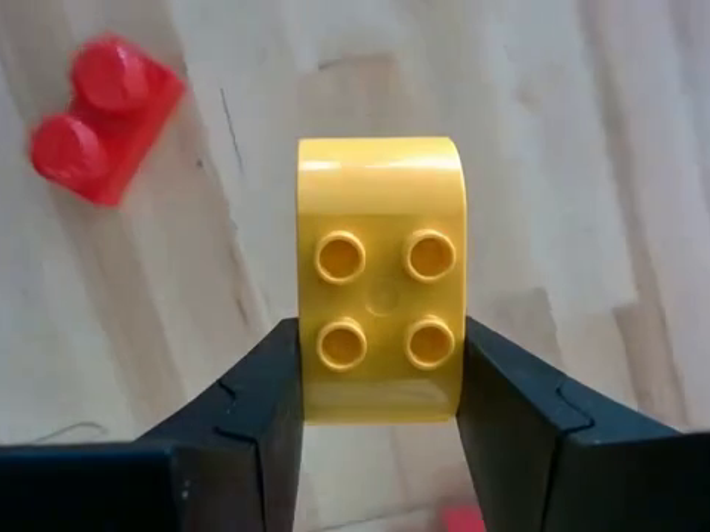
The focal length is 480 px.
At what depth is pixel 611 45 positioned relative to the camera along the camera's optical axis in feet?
0.729

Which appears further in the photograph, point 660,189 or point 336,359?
point 660,189

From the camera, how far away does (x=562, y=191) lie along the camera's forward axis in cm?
22.8

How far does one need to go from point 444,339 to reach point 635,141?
7.58 inches

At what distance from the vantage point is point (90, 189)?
18.7 centimetres

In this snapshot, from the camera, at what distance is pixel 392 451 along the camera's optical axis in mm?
235

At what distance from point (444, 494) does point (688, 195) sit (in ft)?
0.611

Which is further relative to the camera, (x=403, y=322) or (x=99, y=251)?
(x=99, y=251)

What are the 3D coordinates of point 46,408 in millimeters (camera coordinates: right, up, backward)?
(-143, -66, -217)

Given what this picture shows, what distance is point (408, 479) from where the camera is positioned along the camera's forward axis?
0.237 metres

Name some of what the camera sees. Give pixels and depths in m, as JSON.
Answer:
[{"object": "yellow four-stud brick", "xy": [380, 274], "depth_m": 0.089}]

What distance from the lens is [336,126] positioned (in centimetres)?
21.5

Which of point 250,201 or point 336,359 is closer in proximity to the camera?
point 336,359

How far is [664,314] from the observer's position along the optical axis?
0.239 metres

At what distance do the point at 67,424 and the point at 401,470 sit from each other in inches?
6.28

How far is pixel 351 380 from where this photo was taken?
92 millimetres

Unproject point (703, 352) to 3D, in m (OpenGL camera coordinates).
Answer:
(0.173, -0.043, -0.243)

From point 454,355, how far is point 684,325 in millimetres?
206
